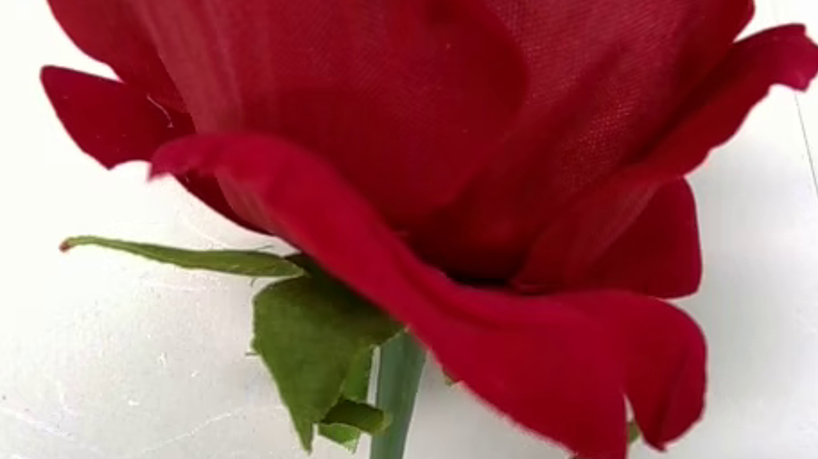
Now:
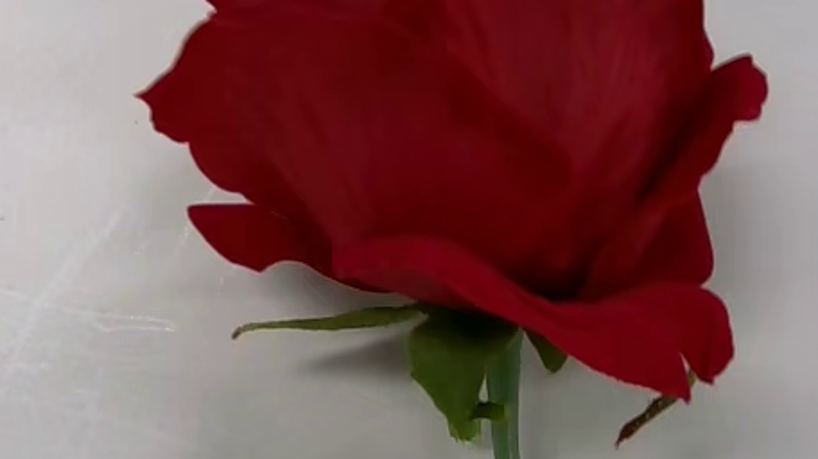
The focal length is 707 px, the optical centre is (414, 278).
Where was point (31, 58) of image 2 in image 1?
out of view
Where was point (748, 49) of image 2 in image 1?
hidden
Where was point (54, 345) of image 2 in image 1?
out of view
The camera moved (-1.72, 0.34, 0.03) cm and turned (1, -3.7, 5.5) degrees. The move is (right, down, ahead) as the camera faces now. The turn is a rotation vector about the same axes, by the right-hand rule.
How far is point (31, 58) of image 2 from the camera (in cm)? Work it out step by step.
In image 1: out of view, so can't triangulate
Estimated depth ≈ 15.3 cm
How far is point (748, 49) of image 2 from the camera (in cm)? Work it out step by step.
In image 1: hidden, so can't triangulate
Estimated depth ≈ 14.6 cm
